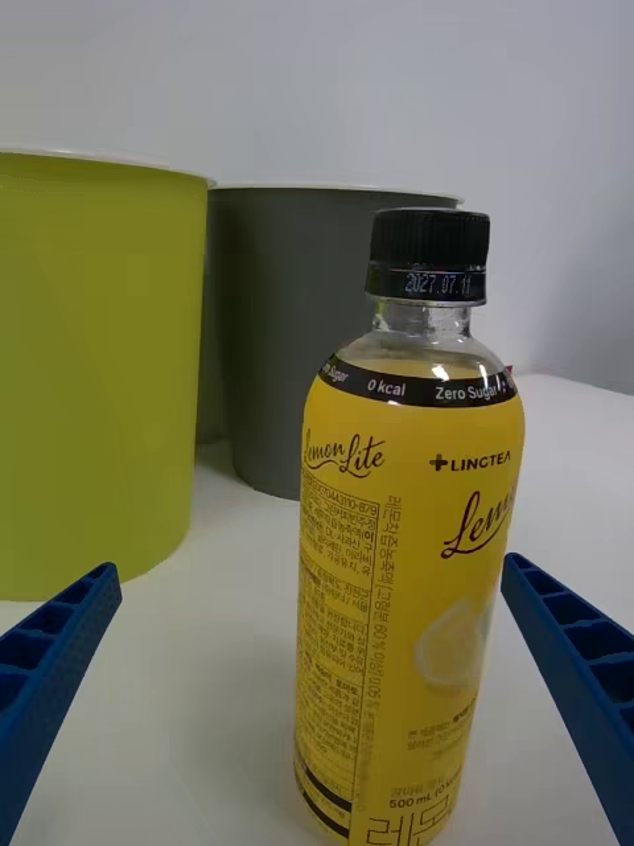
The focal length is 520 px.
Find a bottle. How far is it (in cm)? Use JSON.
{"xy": [404, 555], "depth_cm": 13.2}
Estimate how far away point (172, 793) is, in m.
0.19
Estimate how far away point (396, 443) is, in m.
0.12
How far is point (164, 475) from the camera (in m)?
0.31
